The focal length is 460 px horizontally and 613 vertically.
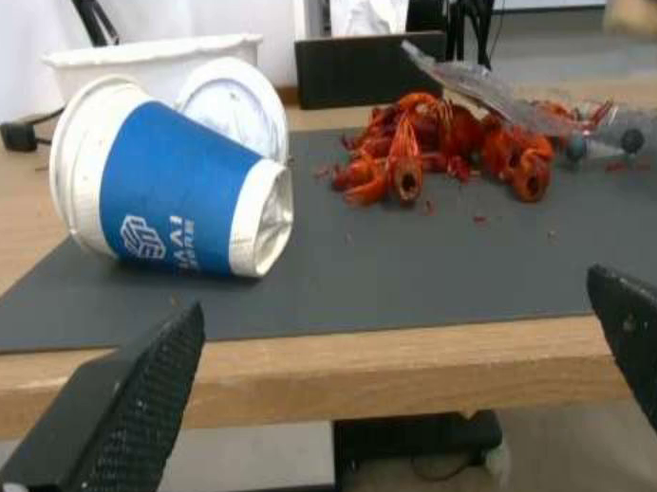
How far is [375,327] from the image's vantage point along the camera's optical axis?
0.231m

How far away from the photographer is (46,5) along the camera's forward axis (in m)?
0.781

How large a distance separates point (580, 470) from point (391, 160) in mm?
1064

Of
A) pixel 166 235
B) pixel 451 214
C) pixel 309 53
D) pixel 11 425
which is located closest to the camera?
pixel 11 425

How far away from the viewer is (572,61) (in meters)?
2.654

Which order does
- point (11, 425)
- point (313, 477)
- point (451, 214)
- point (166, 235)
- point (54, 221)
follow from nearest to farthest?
point (11, 425)
point (166, 235)
point (451, 214)
point (54, 221)
point (313, 477)

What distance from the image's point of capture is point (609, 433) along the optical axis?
47.55 inches

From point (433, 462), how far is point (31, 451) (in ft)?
4.047

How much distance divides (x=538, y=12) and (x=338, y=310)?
2590 millimetres

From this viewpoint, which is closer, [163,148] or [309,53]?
[163,148]

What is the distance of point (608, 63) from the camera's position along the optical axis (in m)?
2.649

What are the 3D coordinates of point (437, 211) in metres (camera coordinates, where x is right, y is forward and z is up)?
(0.083, 0.349, 0.019)

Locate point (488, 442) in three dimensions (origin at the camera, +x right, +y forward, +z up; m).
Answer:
(0.410, 1.149, -0.377)

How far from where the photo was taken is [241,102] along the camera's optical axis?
339mm

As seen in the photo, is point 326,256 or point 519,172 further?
point 519,172

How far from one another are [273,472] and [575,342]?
1.004 metres

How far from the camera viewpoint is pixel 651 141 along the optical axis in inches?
18.29

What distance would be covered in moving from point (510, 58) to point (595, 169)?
2514 millimetres

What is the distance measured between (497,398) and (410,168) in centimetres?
17.2

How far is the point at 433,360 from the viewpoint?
0.207m

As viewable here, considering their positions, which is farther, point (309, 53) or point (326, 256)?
point (309, 53)

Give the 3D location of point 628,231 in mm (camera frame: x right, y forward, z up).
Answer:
(203, 301, 7)

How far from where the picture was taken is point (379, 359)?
0.693ft
